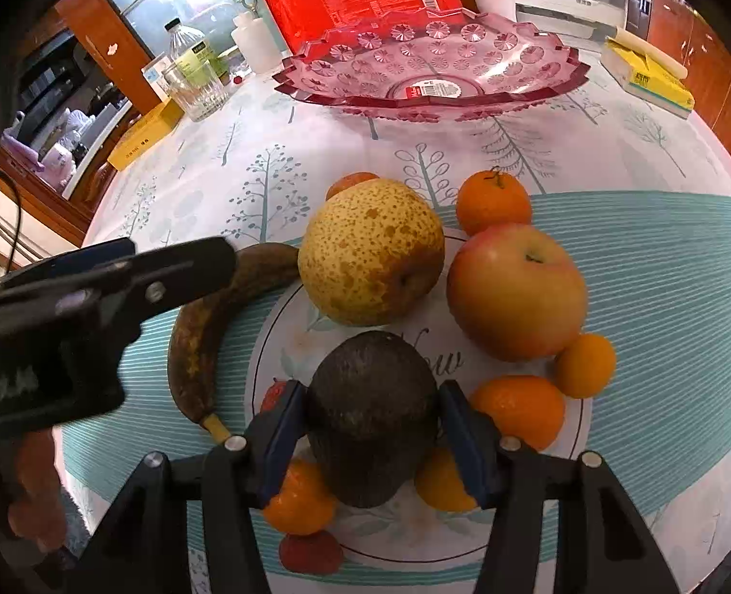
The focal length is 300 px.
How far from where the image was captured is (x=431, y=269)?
0.423 ft

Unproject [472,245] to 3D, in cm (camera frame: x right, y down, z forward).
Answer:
(4.5, -2.2, 11.6)

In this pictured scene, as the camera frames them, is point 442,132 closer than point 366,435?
No

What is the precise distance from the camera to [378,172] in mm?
209

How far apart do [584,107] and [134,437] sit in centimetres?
54.3

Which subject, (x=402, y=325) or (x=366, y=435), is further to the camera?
(x=402, y=325)

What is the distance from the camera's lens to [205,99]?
33.9 cm

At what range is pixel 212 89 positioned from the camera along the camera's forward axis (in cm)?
33.4

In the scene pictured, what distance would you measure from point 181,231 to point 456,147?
26.6 cm

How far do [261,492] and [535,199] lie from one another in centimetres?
21.7

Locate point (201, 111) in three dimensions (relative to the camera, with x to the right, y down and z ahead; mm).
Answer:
(-265, -303, 350)

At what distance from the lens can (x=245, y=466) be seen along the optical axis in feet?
0.221

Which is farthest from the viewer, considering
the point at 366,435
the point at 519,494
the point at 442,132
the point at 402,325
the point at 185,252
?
the point at 442,132

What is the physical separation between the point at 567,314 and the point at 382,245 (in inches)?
3.09

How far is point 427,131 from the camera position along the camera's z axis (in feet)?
0.711

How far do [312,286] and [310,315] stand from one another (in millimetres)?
52

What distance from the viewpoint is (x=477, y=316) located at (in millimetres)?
112

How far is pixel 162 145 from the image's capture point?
0.382 metres

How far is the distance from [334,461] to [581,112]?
1.171 ft

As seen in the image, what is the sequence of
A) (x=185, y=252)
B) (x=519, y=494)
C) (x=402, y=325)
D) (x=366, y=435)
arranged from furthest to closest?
(x=402, y=325) → (x=366, y=435) → (x=185, y=252) → (x=519, y=494)

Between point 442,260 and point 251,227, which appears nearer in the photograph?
point 442,260

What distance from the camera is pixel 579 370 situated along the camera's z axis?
105 mm

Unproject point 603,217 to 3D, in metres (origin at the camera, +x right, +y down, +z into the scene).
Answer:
(0.168, -0.059, 0.153)
